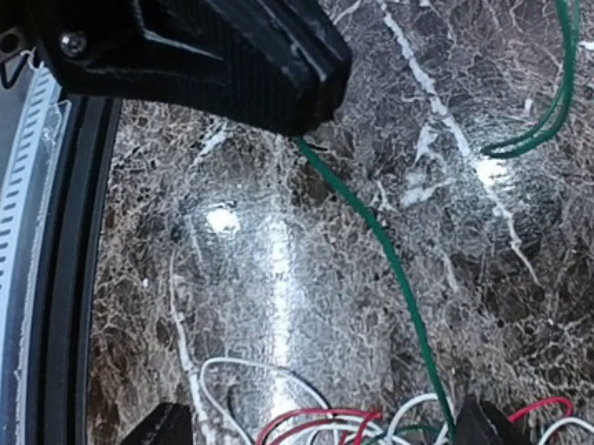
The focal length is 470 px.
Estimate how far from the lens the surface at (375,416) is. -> 19.0 cm
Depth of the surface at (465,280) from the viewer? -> 19.5 cm
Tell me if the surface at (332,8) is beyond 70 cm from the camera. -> no
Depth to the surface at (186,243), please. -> 25.5 cm
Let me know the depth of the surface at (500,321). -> 18.3 cm
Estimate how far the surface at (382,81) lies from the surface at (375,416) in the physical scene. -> 16.9 cm
